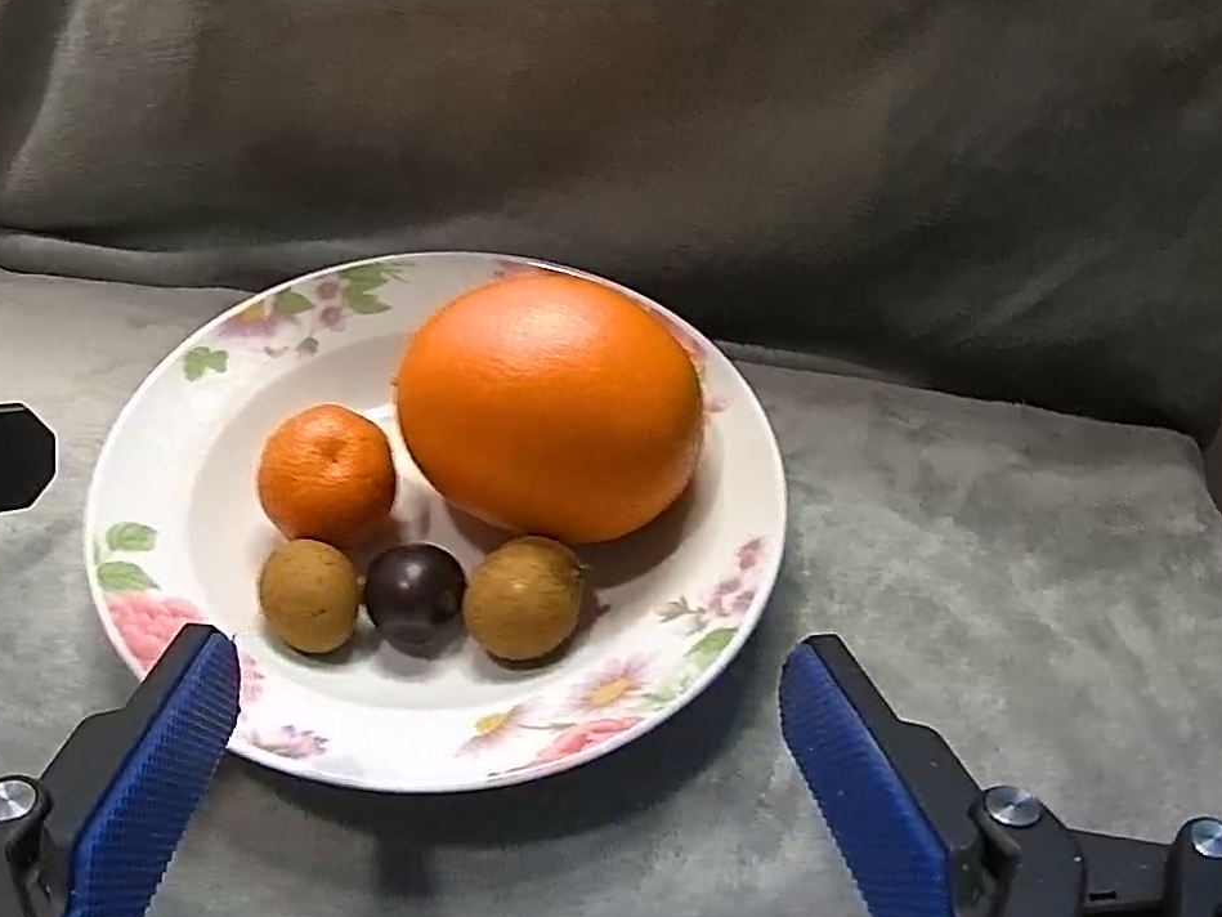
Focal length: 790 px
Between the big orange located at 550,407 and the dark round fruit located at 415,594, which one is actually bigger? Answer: the big orange
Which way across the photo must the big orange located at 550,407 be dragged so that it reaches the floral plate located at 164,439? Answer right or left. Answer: left
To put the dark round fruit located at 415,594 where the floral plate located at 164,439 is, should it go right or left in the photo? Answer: left
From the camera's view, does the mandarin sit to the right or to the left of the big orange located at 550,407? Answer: left
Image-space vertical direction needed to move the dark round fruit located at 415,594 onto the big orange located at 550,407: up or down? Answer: up
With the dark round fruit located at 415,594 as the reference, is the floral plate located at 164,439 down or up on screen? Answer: up
